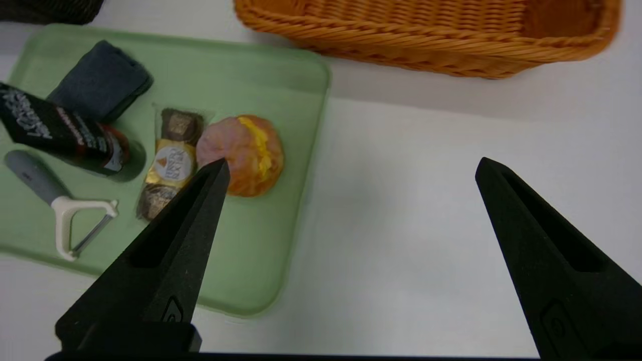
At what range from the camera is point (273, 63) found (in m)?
0.354

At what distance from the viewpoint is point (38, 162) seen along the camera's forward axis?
34.9 centimetres

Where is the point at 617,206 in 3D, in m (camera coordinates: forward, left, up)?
(0.278, -0.253, -0.020)

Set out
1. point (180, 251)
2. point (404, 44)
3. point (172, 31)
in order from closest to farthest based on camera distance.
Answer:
point (180, 251)
point (404, 44)
point (172, 31)

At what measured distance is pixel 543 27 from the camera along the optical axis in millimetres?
292

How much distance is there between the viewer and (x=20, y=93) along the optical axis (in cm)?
25.2

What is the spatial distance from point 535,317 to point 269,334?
24.8 centimetres

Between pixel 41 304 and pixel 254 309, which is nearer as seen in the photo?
pixel 254 309

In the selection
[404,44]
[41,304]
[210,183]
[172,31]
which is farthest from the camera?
[172,31]

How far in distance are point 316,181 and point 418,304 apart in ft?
0.467

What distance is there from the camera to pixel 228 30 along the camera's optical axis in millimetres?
372

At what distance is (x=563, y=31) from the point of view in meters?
0.263

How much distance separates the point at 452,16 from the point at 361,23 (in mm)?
136

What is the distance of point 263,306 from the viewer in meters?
0.291

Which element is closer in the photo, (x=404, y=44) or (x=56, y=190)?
(x=404, y=44)

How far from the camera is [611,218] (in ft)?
0.904

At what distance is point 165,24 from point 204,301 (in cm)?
32.2

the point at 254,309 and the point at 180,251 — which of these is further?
the point at 254,309

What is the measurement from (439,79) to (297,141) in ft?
0.514

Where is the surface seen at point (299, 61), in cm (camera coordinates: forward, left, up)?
(34.9, 2.6, 13.0)

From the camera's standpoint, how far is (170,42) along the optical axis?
0.375 metres

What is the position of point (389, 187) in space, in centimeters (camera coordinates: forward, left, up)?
(30.6, -6.2, -0.4)

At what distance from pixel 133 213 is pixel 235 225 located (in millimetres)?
111
